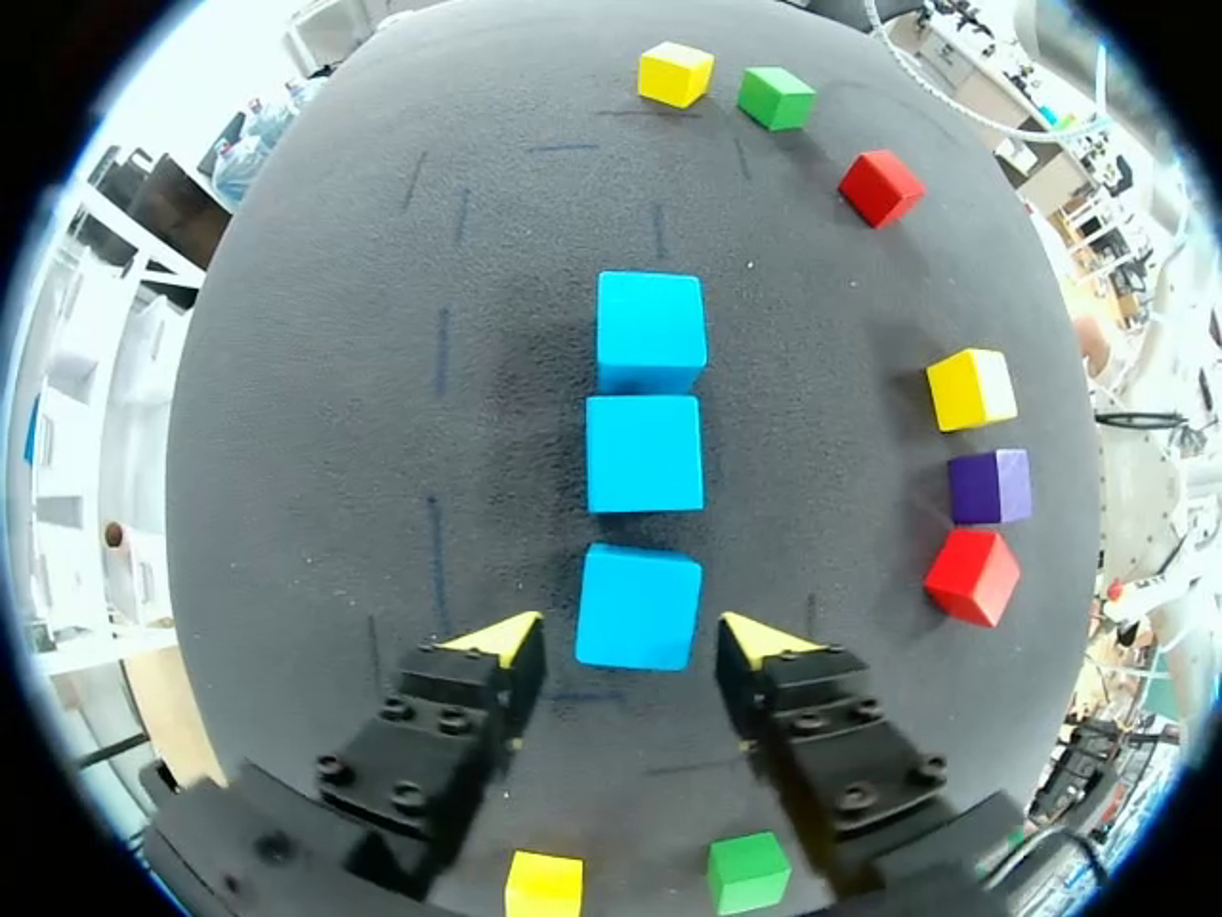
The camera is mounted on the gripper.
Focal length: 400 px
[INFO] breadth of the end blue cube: 0.03 m
